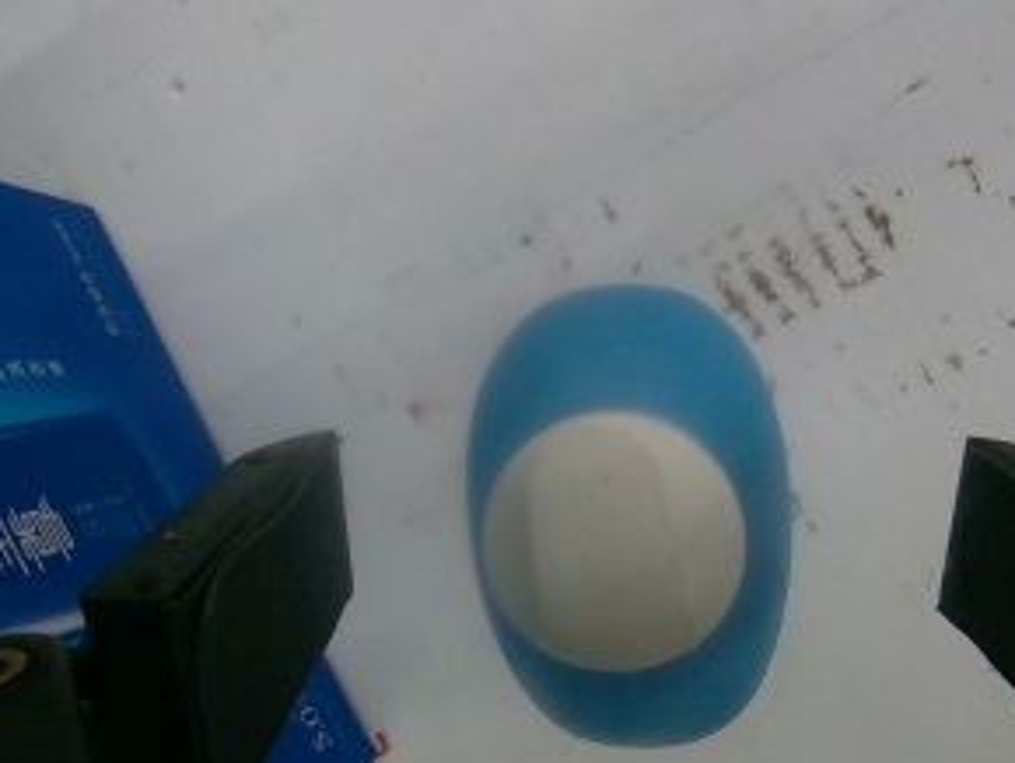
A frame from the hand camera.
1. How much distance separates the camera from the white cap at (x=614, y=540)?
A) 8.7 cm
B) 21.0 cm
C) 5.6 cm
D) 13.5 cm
A) 8.7 cm
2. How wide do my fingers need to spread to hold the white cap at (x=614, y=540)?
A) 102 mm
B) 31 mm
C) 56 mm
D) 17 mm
B) 31 mm
